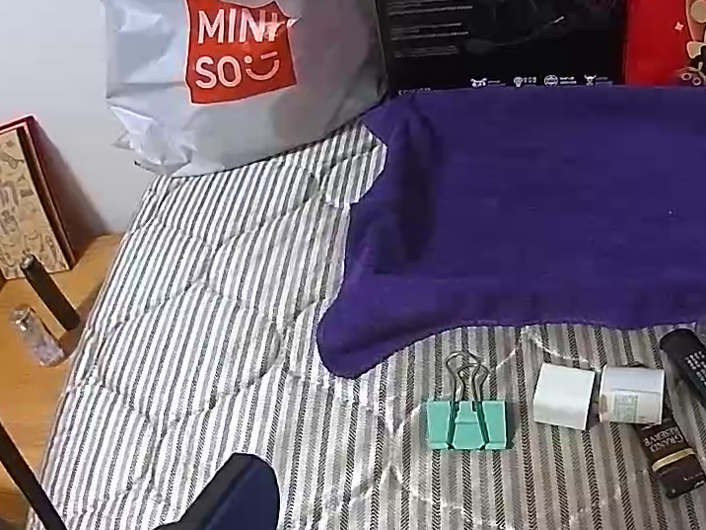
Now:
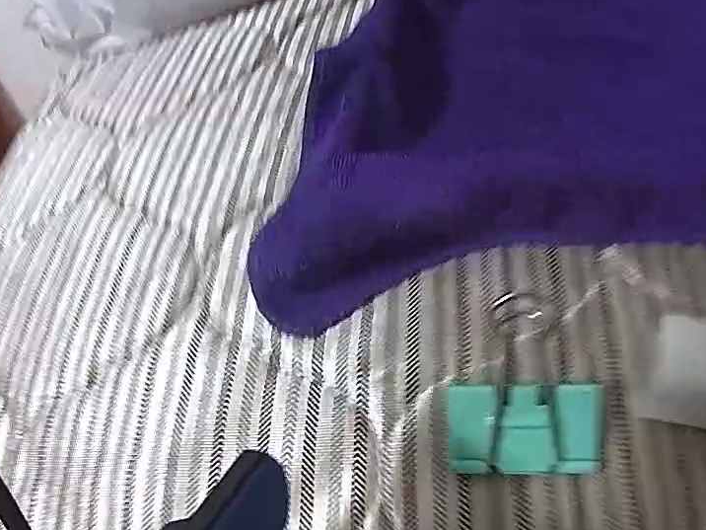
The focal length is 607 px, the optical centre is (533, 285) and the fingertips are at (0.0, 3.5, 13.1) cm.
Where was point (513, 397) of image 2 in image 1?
[460, 407]
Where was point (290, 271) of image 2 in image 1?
[341, 342]
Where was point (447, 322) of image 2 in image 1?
[429, 369]
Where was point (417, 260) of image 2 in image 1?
[413, 334]
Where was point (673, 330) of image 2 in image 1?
[544, 373]
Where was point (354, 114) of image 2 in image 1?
[375, 250]
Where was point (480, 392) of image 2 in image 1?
[443, 405]
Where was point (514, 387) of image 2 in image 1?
[460, 402]
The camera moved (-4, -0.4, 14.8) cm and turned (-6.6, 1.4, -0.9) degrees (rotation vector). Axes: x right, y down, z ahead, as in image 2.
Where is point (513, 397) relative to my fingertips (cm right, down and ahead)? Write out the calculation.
In image 1: (460, 407)
Lens distortion: small
Without the rotation = (460, 407) rotated by (6.6, -1.4, 0.9) degrees = (445, 335)
Shift in x = 445 - 513 = -68 px
Pixels from centre = 445 - 533 = -88 px
Depth = (focal length * move right - pixels from centre * move ahead) / shift = (607 * (-4) - (-88) * 14.8) / (-68) = (-2428 - (-1302.4)) / (-68) = -1125.6 / (-68) = 16.6 cm
Right of the camera = (x - centre x) * depth / focal length = (513 - 533) * 16.6 / 607 = -0.5 cm
Down from the camera = (y - centre y) * depth / focal length = (397 - 285) * 16.6 / 607 = 3.1 cm
Offset = (right, down, depth) - fingertips = (-0.5, 3.1, 16.6) - (0.0, 3.5, 13.1) = (-0.5, -0.4, 3.5) cm
Between the fingers? no
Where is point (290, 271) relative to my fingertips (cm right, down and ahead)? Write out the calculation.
In image 1: (341, 342)
Lens distortion: small
Without the rotation = (341, 342) rotated by (6.6, -1.4, 0.9) degrees = (325, 269)
Shift in x = 325 - 290 = 35 px
Pixels from centre = 325 - 533 = -208 px
Depth = (focal length * move right - pixels from centre * move ahead) / shift = (607 * (-4) - (-208) * 14.8) / 35 = (-2428 - (-3078.4)) / 35 = 650.4 / 35 = 18.6 cm
Right of the camera ≈ -7.9 cm
Down from the camera ≈ -0.5 cm
Offset = (right, down, depth) - fingertips = (-7.9, -0.5, 18.6) - (0.0, 3.5, 13.1) = (-7.9, -4.0, 5.5) cm
Between the fingers? no
